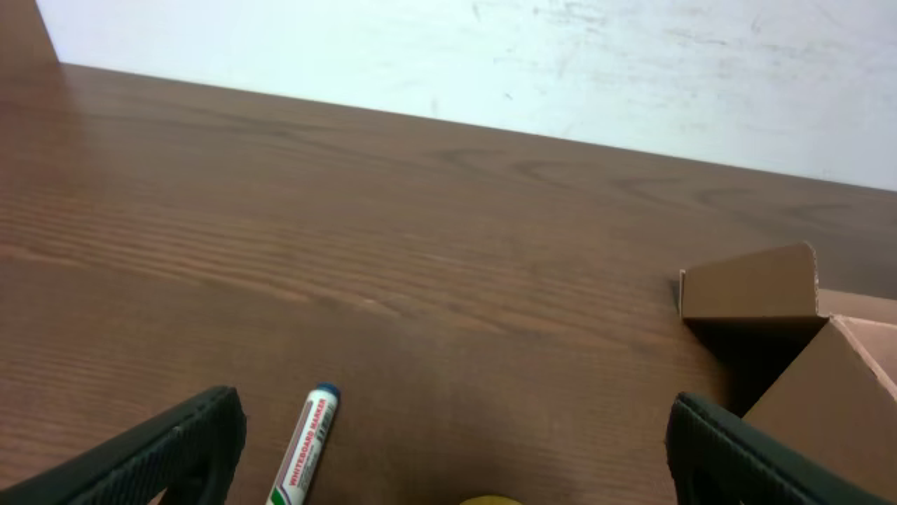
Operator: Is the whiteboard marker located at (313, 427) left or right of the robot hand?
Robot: left
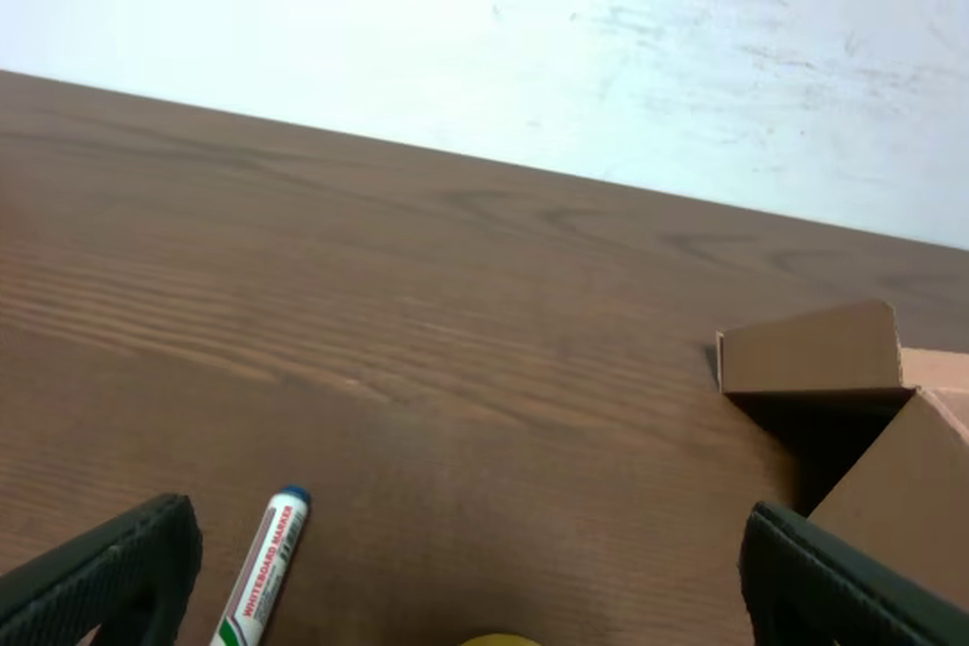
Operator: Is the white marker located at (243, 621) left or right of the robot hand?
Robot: left
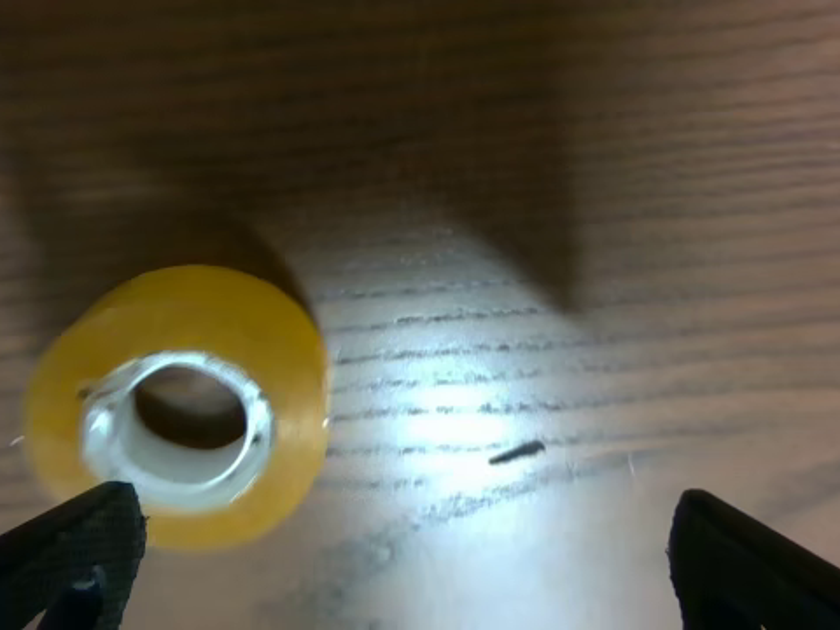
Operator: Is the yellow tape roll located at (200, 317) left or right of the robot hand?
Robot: left
